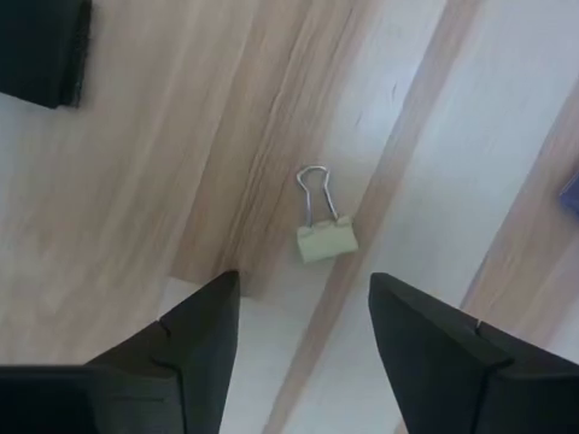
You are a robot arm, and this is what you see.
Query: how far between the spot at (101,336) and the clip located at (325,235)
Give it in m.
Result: 0.067 meters
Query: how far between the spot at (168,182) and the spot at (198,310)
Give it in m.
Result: 0.035 meters
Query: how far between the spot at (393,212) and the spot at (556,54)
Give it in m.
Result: 0.058 meters
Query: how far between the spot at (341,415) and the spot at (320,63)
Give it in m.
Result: 0.104 meters
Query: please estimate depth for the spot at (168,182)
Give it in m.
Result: 0.097 meters
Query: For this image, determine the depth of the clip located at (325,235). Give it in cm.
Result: 10.7 centimeters
